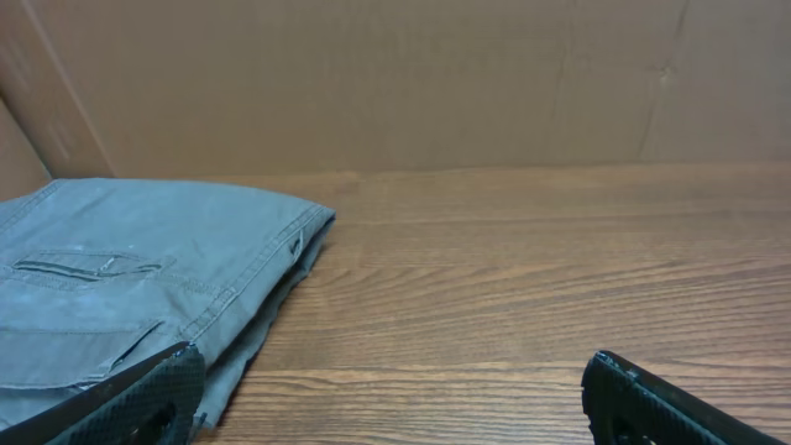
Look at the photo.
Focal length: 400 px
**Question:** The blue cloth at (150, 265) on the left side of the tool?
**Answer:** Yep.

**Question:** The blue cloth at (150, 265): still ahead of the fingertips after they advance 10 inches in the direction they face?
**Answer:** Nope.

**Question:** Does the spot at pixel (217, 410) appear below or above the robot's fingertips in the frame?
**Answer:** Below.

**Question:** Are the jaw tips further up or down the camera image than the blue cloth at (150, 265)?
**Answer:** Down.

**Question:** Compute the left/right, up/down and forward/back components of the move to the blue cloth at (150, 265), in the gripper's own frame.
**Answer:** Left: 7.4 inches, down: 3.5 inches, forward: 7.4 inches.

